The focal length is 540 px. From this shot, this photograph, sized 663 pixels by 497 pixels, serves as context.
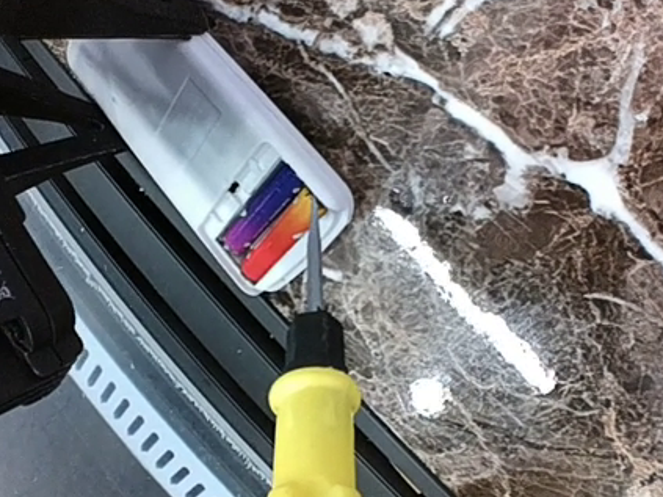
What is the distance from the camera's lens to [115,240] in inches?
8.76

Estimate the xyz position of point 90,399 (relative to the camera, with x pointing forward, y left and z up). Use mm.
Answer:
(254, 126, -78)

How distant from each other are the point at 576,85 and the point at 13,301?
153 millimetres

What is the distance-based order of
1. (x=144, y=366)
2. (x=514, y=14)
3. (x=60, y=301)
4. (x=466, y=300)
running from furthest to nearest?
(x=144, y=366)
(x=466, y=300)
(x=514, y=14)
(x=60, y=301)

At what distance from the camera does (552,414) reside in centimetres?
16.6

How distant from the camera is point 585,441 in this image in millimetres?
163

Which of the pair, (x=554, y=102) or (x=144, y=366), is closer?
(x=554, y=102)

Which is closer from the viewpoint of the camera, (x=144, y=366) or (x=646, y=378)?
(x=646, y=378)

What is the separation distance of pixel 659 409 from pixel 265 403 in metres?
0.15

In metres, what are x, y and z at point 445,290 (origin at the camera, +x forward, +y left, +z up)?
(0.172, -0.037, -0.014)

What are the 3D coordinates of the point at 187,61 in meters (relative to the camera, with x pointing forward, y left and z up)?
(0.162, 0.046, 0.060)

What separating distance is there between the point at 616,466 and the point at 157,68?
0.687 feet

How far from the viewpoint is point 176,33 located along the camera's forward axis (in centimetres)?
15.4

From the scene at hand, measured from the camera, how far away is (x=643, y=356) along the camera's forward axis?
0.15m

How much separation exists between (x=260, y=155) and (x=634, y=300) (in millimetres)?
125

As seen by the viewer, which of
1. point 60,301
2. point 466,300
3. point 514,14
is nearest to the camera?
point 60,301

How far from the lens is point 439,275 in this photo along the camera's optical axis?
0.562 ft

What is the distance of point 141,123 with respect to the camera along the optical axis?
0.18 m

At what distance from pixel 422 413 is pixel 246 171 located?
0.340ft

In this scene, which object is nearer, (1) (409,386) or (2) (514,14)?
(2) (514,14)

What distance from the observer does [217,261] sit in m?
0.19

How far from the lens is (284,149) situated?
0.16m

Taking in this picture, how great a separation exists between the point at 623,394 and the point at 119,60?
0.21 m
